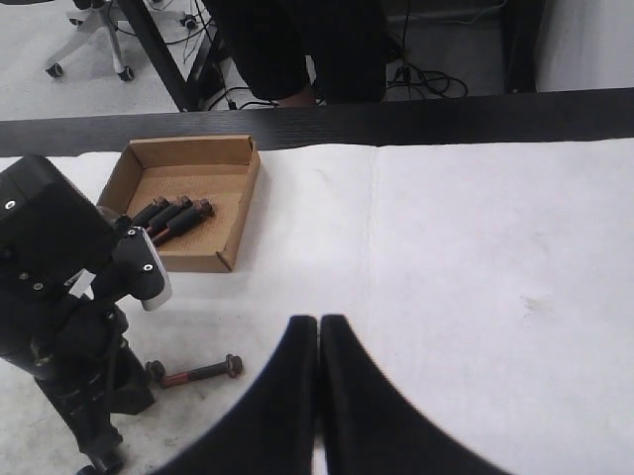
| camera range to point (229, 333) | 455 mm |
| the cardboard box near (199, 178) compared to point (221, 274), nearer | point (221, 274) |
| 3D distance between point (580, 281) and the cardboard box near (199, 178) | 408 mm |
| the desk near (475, 248) camera depth | 458 mm |
| camera range to point (275, 45) | 939 mm |
| point (309, 225) depth value | 509 mm |
| depth at point (508, 71) | 1505 mm |
